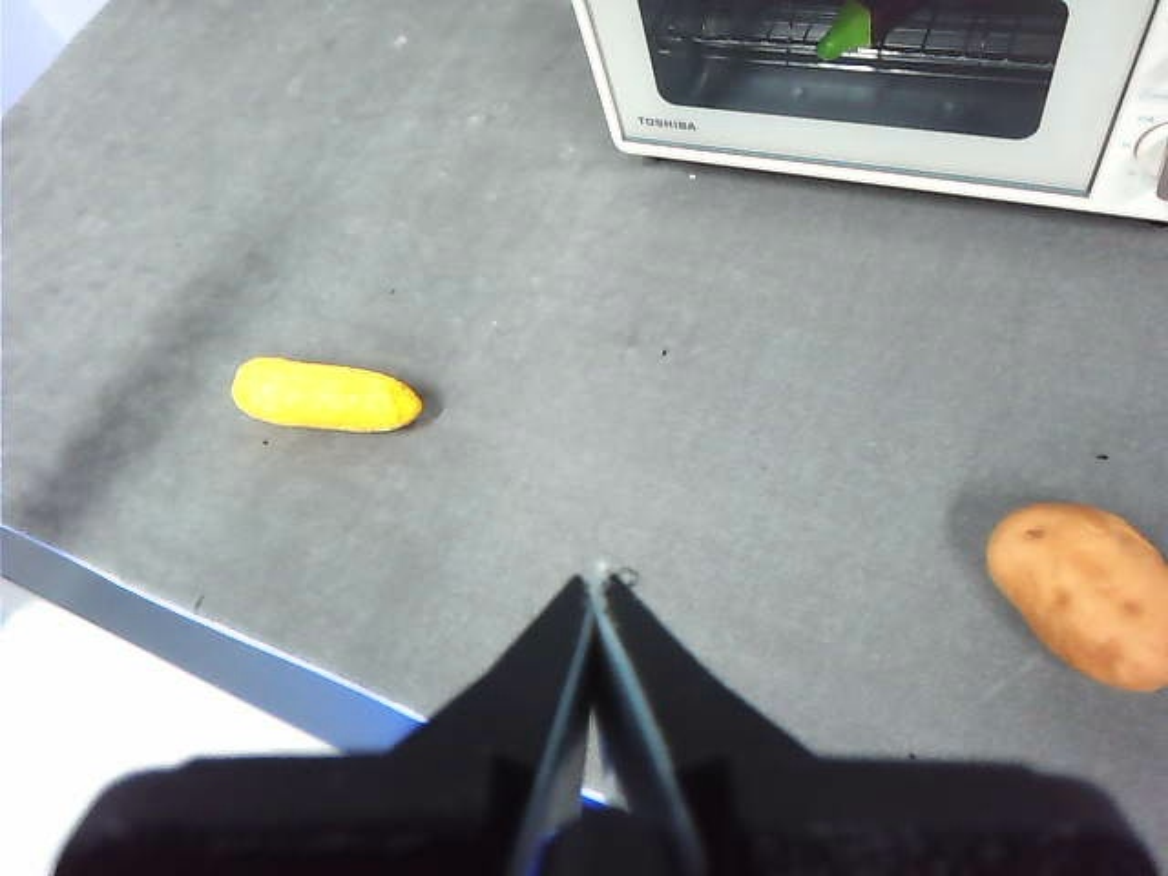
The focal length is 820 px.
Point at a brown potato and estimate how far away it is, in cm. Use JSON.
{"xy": [1081, 592], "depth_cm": 35.5}
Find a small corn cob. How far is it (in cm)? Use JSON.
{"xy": [325, 395], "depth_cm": 52.4}
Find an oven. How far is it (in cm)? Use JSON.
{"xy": [876, 83], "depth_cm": 46.6}
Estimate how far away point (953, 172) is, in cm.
49.1
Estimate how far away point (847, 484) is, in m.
0.458
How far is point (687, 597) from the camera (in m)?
0.450
